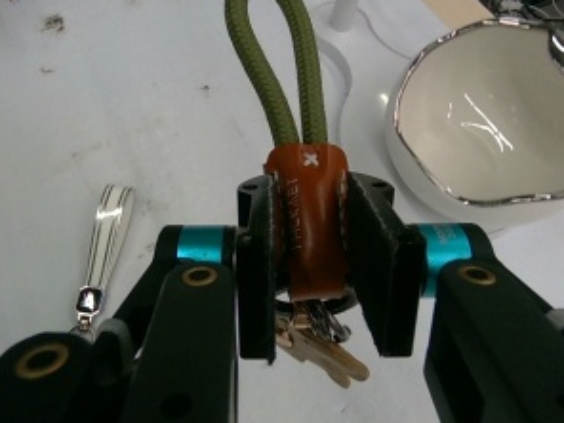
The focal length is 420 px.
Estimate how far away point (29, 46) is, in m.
0.360
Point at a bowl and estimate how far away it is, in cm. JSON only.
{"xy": [505, 115], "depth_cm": 30.6}
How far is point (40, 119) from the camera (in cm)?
33.0
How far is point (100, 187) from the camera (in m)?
0.308
